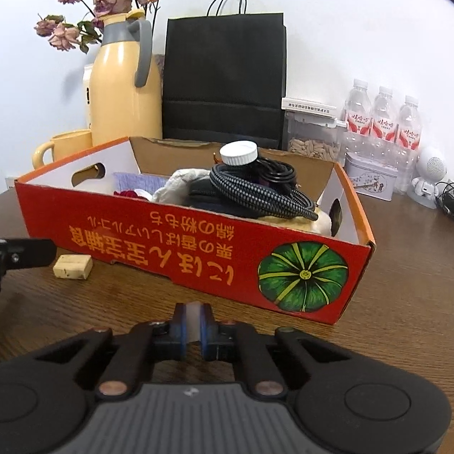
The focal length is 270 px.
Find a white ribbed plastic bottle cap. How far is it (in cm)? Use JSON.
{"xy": [238, 153], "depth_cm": 19.5}
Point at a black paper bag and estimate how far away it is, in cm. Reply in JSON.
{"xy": [226, 64], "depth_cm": 43.0}
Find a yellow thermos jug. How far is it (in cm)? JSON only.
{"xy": [125, 90], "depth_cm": 39.0}
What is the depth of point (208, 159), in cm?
38.0
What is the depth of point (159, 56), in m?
0.476
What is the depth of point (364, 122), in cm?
42.1
